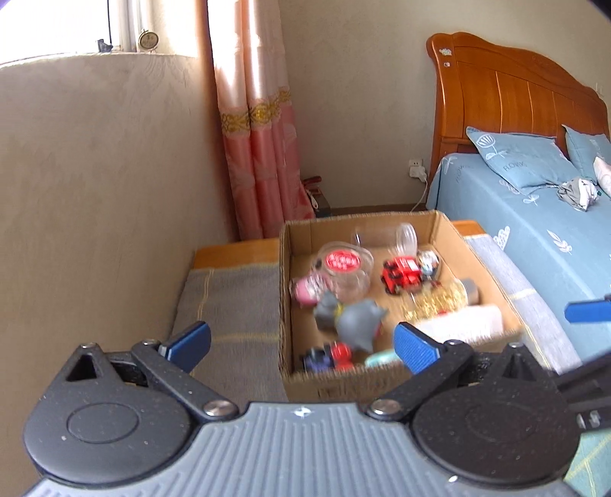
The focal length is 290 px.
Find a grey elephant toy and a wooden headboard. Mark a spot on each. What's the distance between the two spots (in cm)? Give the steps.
Grey elephant toy: at (357, 323), depth ≈ 28.6 cm
Wooden headboard: at (491, 86), depth ≈ 99.1 cm
Gap in the image plane ≈ 126.8 cm
Depth gap = 99.1 − 28.6 = 70.5 cm
Straight-line distance = √(gap in the image plane² + depth gap²) = √(126.8² + 70.5²) = 145.1 cm
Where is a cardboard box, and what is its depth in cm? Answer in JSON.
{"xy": [361, 384], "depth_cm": 23.0}
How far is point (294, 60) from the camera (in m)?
1.056
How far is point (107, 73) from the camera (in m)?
0.207
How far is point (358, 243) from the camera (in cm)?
39.1
